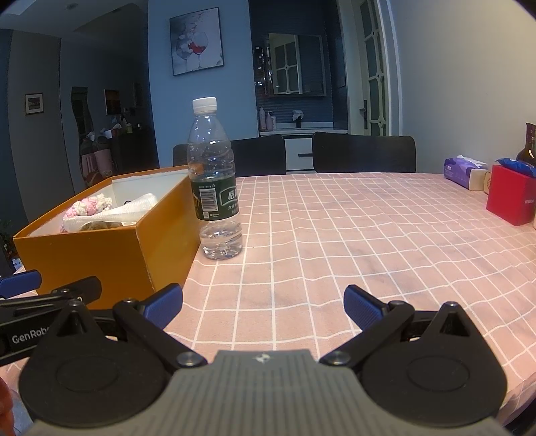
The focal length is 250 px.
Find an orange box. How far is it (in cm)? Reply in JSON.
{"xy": [134, 261], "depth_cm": 20.3}
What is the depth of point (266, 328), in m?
0.235
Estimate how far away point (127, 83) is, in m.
2.942
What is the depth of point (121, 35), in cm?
207.6
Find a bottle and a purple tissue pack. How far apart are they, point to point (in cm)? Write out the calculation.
Bottle: at (211, 158), depth ≈ 30.2 cm
Purple tissue pack: at (466, 171), depth ≈ 60.1 cm
Offset in the image plane ≈ 71.3 cm
Depth offset = 60.1 - 30.2 = 29.9 cm
Straight-line distance = √(offset in the image plane² + depth offset²) = √(71.3² + 29.9²) = 77.3 cm
